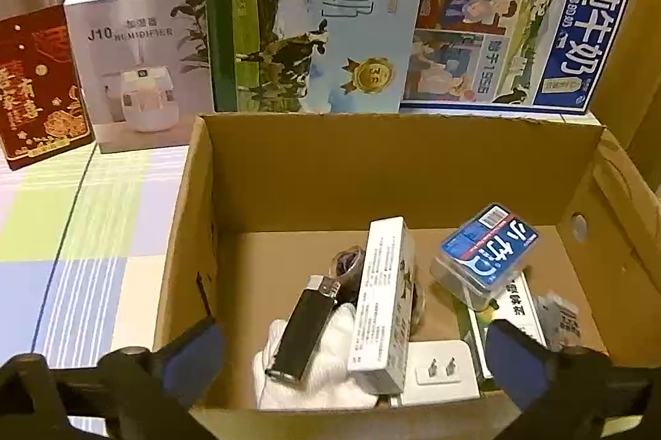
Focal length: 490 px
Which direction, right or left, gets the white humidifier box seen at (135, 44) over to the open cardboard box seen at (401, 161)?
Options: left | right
right
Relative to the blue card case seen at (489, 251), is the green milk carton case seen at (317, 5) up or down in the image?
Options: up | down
up
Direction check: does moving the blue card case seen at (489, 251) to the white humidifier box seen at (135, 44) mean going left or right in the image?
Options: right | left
left
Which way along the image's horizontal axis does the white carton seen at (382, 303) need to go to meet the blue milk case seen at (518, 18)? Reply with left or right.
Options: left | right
right
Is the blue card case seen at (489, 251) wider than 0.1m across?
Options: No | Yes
No
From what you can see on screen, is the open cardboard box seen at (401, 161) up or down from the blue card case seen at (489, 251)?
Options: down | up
up
